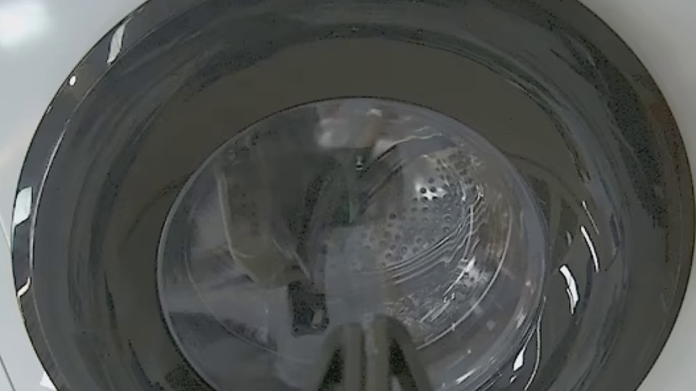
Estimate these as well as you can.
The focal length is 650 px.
<question>How far does point (188, 317) lie from the point of view of this shot? A rough figure will do.</question>
<answer>531 millimetres.</answer>
<question>Say the depth of point (588, 389). A rough figure will do.</question>
<answer>542 millimetres.</answer>
<question>Estimate the extra distance from the camera to point (561, 333) compared with point (138, 46). A rough figure will do.</question>
<answer>114 millimetres.</answer>
